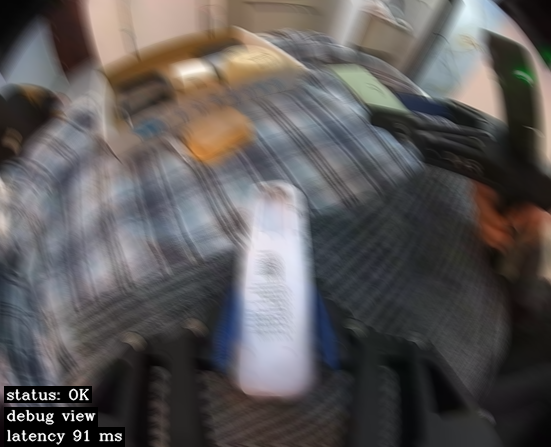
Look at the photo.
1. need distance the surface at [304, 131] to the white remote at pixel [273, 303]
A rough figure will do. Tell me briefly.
0.18 meters or so.
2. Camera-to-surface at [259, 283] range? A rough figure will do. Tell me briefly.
Around 0.11 meters.
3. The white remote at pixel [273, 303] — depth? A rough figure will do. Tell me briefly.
Looks like 0.11 meters.
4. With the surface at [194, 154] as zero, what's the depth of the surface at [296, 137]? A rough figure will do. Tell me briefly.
Around 0.03 meters deeper.
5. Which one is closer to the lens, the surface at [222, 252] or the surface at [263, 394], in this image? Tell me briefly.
The surface at [263, 394].
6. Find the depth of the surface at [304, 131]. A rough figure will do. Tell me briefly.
It's about 0.21 meters away.
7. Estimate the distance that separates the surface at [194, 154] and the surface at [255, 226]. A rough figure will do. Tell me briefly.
They're about 0.09 meters apart.
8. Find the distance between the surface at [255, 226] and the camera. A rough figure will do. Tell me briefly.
Estimated at 0.14 meters.
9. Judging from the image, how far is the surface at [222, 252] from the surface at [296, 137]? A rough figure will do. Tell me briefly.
My estimate is 0.14 meters.
